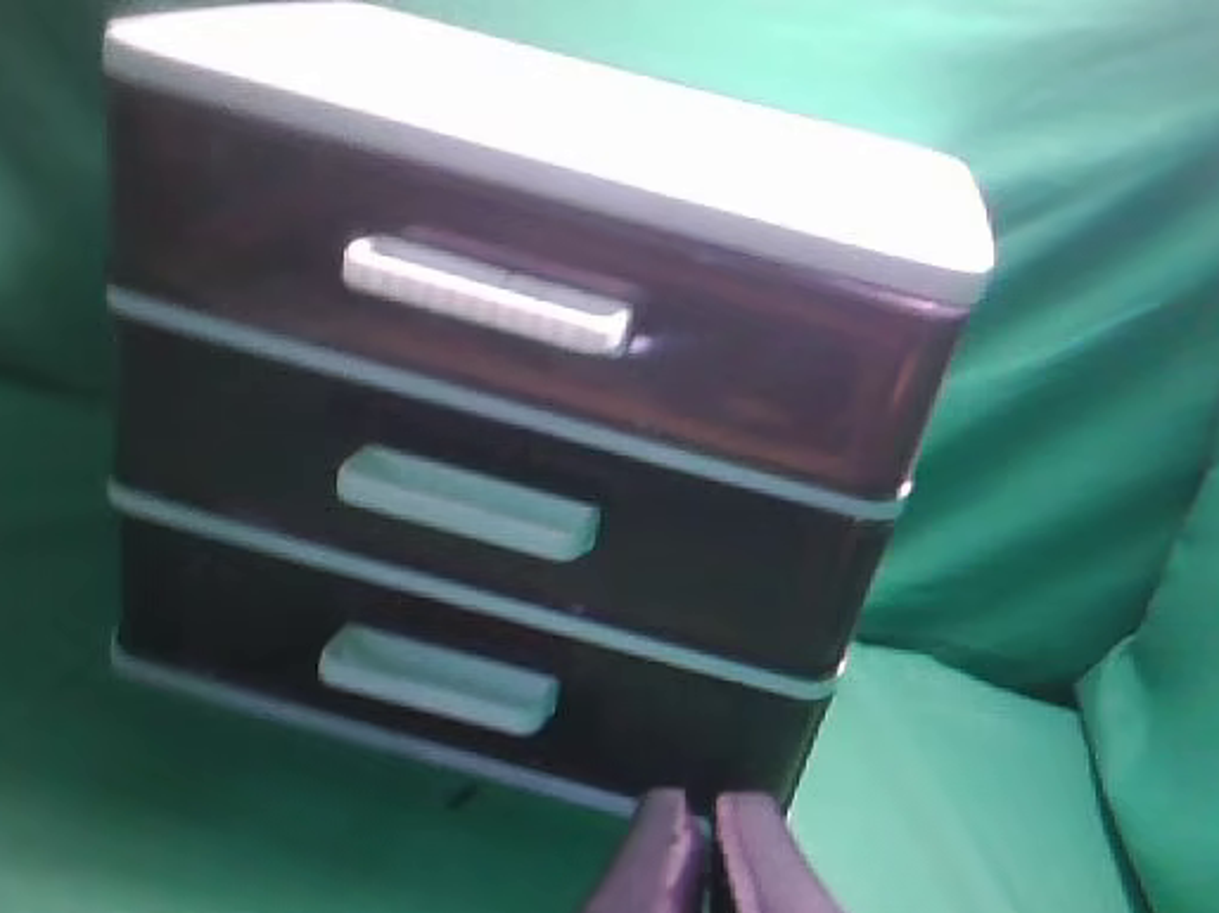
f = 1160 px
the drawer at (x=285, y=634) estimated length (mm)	316
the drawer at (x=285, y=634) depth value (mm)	526
